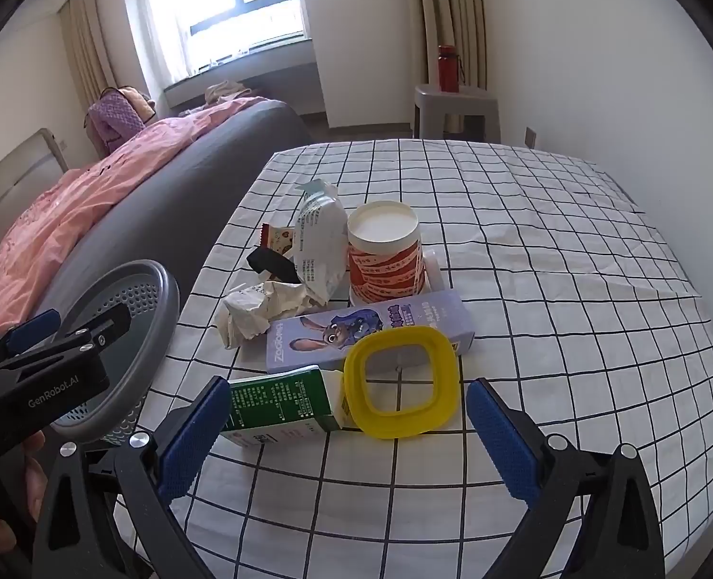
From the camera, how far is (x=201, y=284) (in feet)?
0.978

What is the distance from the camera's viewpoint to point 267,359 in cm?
19.7

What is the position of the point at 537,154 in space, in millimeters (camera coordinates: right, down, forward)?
(368, -276, 466)

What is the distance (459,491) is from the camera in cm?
14.6

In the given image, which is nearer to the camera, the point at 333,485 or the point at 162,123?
the point at 333,485

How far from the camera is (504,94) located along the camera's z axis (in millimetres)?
1126

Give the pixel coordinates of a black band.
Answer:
(273, 263)

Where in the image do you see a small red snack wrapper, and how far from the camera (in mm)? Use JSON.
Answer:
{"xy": [278, 238], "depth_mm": 289}

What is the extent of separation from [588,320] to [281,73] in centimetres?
247.9

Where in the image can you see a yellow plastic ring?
(401, 381)

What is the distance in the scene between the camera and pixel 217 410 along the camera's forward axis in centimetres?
9.1

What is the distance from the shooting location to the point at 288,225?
35.8 cm

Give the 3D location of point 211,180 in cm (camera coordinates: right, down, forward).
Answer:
(-35.4, -27.0, 62.4)

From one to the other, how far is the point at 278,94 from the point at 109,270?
224.6cm

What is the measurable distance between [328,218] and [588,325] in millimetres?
252

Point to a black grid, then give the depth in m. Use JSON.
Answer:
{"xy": [540, 244], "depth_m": 0.286}

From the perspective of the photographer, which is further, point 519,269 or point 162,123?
point 162,123

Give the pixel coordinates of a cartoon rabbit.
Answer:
(371, 326)

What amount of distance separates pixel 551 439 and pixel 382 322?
0.503ft

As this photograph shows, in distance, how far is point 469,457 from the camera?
16.0 centimetres

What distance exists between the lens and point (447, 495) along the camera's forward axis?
146 millimetres

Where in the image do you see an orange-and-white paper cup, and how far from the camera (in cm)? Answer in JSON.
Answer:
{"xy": [382, 260], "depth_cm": 20.3}

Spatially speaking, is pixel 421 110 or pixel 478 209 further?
pixel 421 110
